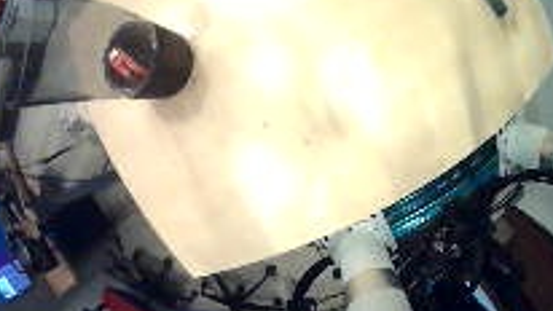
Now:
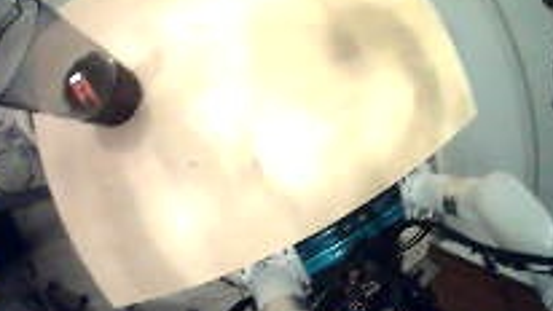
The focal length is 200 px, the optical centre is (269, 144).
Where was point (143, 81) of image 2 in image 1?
[190, 41]
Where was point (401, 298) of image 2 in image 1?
[482, 264]
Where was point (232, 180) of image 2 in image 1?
[310, 138]
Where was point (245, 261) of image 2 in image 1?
[332, 226]
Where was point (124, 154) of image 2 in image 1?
[186, 122]
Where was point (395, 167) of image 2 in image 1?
[494, 113]
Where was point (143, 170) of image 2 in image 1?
[209, 136]
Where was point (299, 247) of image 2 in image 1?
[387, 211]
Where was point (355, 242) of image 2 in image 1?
[446, 203]
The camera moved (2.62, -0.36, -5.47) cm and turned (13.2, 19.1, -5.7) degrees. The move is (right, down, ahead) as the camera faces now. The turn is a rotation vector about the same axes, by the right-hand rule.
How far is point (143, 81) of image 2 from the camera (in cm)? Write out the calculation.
In image 1: (190, 41)
Lens distortion: too large to triangulate
Estimated depth ≈ 33.4 cm
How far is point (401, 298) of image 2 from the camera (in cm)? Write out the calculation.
In image 1: (482, 264)
Lens distortion: too large to triangulate
Estimated depth ≈ 37.7 cm
